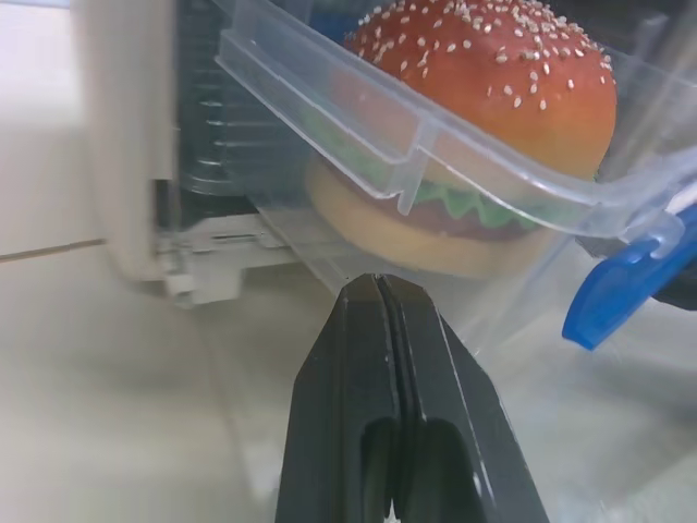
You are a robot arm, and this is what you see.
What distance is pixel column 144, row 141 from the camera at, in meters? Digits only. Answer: 0.125
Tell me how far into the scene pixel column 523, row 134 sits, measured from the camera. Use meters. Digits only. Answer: 0.121
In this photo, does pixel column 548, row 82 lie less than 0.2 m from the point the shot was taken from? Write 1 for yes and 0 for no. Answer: 1
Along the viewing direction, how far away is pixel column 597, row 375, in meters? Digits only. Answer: 0.182
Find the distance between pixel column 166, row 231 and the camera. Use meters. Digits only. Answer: 0.147
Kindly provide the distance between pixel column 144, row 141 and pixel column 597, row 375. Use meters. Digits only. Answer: 0.195
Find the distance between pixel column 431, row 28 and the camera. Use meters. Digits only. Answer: 0.123
